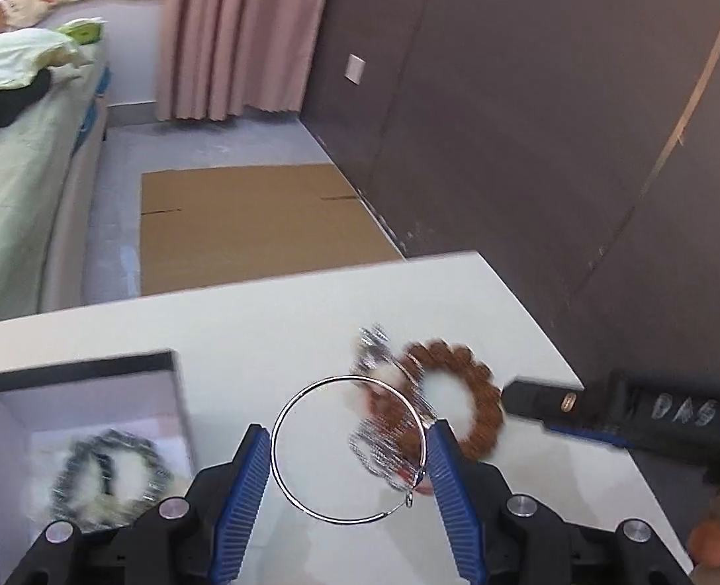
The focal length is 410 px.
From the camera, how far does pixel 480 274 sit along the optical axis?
1.237 ft

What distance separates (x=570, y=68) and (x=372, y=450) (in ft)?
2.405

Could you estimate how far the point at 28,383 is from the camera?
144mm

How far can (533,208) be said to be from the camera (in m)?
0.737

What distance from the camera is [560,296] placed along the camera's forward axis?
702 millimetres

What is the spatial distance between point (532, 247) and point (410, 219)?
0.420 m

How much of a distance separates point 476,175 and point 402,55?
1.503ft

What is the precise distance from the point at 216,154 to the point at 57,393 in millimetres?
1357

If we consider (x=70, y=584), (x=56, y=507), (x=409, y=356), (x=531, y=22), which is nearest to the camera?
(x=70, y=584)

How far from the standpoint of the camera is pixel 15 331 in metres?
0.208

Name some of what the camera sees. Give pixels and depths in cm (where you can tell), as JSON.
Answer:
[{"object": "open box", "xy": [84, 381], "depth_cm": 15.9}, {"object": "silver hoop", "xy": [349, 449]}]

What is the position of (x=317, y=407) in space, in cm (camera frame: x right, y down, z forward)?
(-2.5, 7.0, 23.9)

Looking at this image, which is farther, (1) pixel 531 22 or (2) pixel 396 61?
(2) pixel 396 61

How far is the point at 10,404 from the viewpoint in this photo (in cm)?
14.2

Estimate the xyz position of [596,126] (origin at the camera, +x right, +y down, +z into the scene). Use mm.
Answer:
(408, -296, 576)

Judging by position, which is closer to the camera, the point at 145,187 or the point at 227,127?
the point at 145,187

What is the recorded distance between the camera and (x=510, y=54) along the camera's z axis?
70.6 centimetres

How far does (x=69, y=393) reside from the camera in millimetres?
159
